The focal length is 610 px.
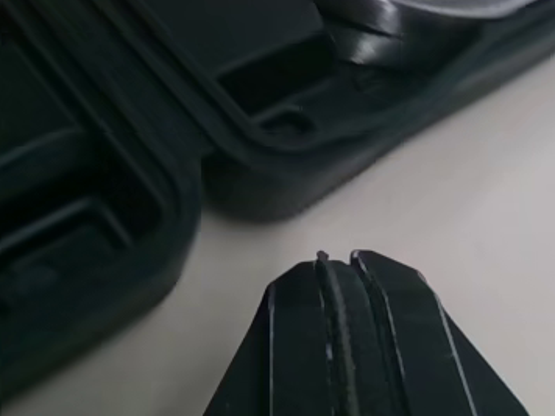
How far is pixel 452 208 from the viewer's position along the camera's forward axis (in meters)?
0.161

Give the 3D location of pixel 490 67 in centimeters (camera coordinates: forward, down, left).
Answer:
(16.2, -3.8, -5.7)

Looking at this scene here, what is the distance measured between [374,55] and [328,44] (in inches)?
0.53

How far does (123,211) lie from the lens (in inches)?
4.86

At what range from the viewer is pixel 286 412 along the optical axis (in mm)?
61

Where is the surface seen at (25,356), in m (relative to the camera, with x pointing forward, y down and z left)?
(0.101, 0.024, 0.041)

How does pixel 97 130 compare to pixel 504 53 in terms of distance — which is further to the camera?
pixel 504 53

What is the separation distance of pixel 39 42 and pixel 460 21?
0.348 ft

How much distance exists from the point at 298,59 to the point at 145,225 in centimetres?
5.8

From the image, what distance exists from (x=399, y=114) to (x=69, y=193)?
7.6 centimetres

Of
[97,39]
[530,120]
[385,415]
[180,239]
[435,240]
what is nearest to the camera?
[385,415]

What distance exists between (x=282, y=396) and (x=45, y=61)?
9.6 centimetres

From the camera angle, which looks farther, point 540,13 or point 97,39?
point 540,13

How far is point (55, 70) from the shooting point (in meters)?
0.128

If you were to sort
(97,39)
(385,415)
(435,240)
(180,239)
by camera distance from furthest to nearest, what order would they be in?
(435,240)
(97,39)
(180,239)
(385,415)

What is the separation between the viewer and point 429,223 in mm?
157

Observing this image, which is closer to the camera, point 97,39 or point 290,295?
point 290,295

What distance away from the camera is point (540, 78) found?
0.642 feet

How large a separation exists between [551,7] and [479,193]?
63 millimetres

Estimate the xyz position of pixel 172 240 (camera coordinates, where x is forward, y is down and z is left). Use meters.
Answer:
(0.112, 0.006, 0.019)

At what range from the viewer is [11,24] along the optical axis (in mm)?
134

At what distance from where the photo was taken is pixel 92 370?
0.121m

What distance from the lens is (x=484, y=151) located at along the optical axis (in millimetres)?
174
